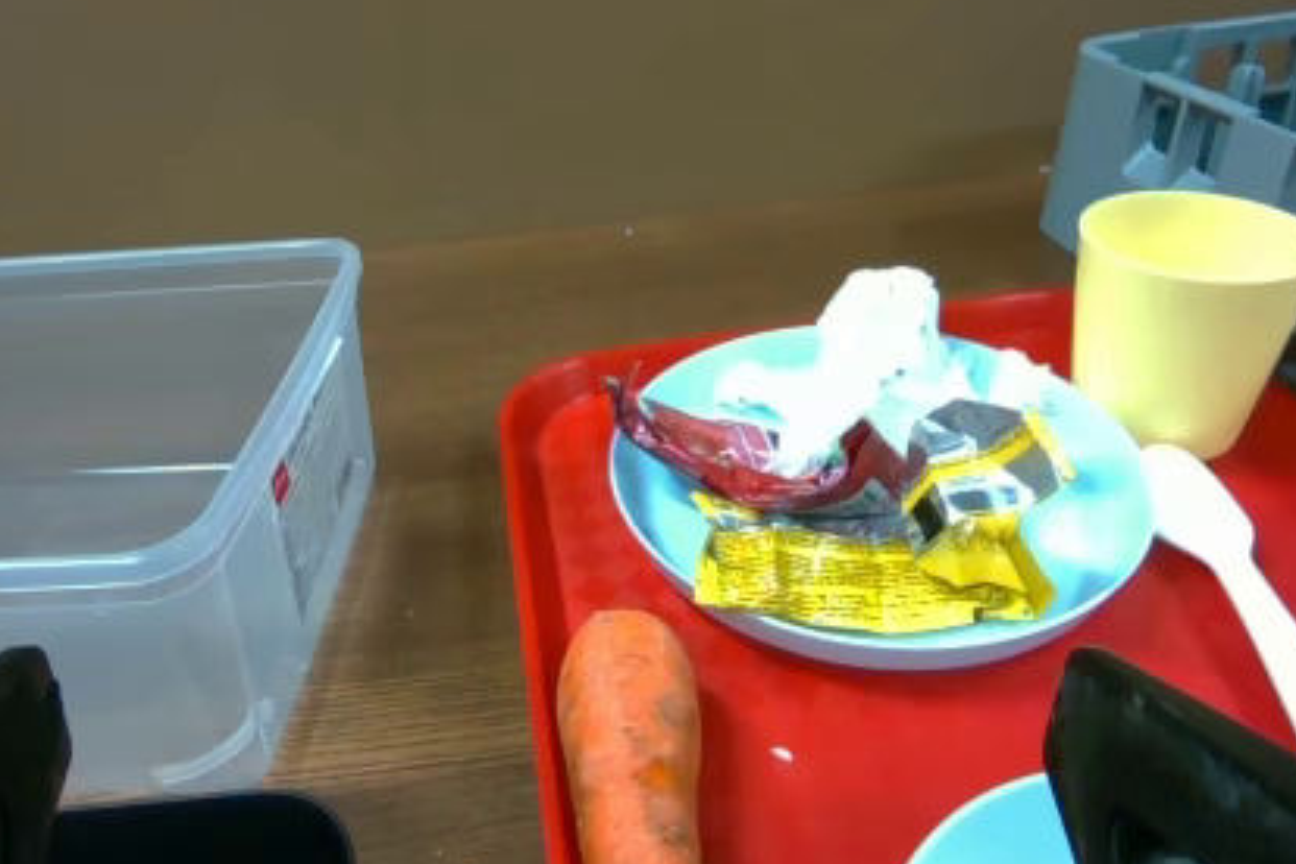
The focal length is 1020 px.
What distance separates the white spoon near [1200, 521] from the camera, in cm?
The white spoon near [1200, 521] sits about 32.7 cm away.
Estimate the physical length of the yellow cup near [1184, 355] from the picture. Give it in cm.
I'd put the yellow cup near [1184, 355] at 9.5 cm.
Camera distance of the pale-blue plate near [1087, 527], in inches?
About 13.0 in from the camera.
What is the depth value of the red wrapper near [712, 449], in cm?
Estimated at 35.4 cm.
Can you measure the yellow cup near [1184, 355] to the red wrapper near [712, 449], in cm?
I get 16.3 cm.
